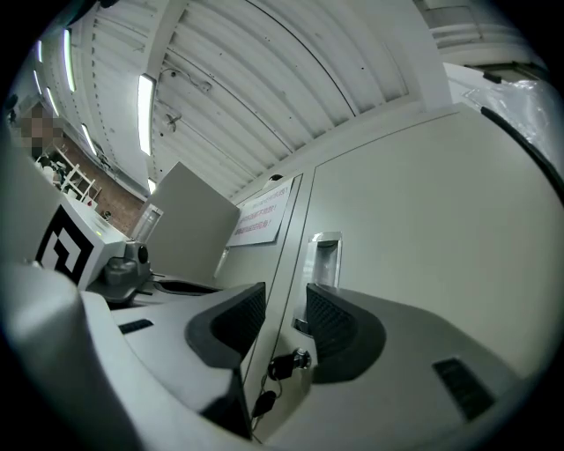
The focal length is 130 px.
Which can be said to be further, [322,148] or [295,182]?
[322,148]

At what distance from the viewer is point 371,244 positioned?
0.110m

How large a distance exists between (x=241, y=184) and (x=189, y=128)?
1.129 m

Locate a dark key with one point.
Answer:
(286,362)

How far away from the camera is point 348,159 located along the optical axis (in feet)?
0.625

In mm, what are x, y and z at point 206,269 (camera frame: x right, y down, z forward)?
(-223, 138, 337)

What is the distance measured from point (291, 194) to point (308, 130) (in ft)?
4.016

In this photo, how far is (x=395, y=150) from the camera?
0.439ft

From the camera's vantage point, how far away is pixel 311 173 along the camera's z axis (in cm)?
24.5

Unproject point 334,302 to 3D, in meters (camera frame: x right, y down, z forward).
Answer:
(0.032, 0.053, 0.076)

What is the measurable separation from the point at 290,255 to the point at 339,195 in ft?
0.341

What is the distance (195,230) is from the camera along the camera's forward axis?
0.336 m

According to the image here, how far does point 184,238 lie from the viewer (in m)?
0.311

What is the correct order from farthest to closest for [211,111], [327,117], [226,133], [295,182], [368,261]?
[226,133], [211,111], [327,117], [295,182], [368,261]

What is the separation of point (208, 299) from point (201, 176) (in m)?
2.688

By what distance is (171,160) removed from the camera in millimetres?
1870

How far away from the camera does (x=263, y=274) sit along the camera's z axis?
194mm

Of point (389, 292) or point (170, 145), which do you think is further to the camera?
point (170, 145)
